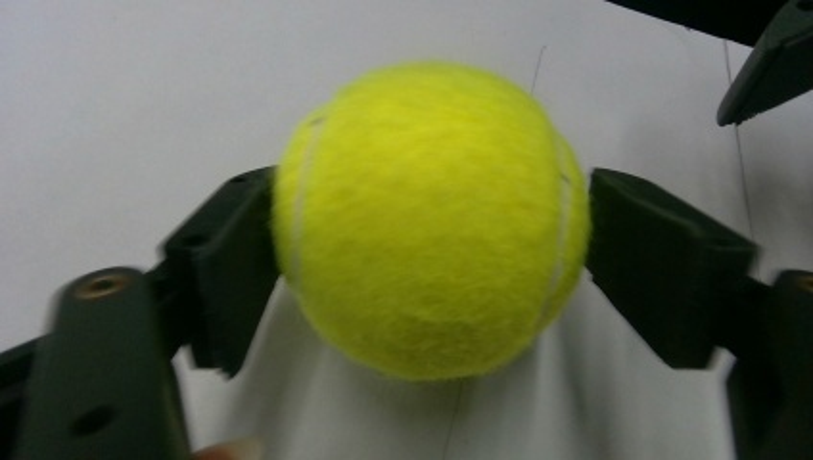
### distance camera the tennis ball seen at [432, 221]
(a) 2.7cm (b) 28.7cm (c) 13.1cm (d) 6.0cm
d

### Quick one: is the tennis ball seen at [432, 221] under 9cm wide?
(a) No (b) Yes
b

